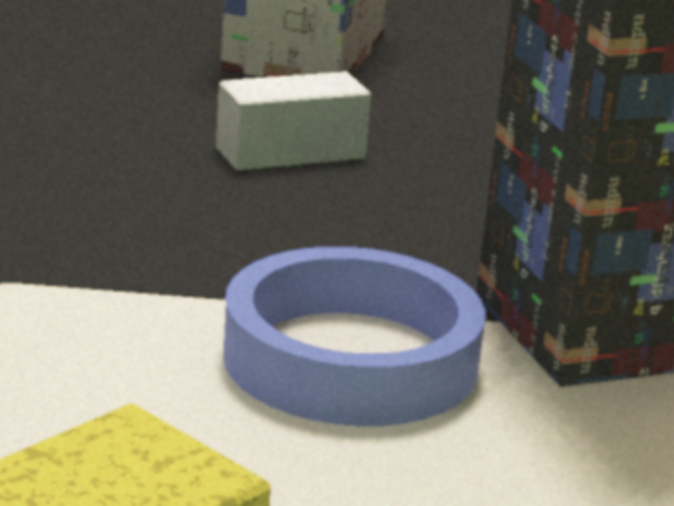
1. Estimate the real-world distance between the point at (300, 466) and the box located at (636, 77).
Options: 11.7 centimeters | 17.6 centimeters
17.6 centimeters
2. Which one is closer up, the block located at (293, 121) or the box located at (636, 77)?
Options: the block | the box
the box
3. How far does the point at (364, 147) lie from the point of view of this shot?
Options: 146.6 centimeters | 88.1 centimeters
88.1 centimeters
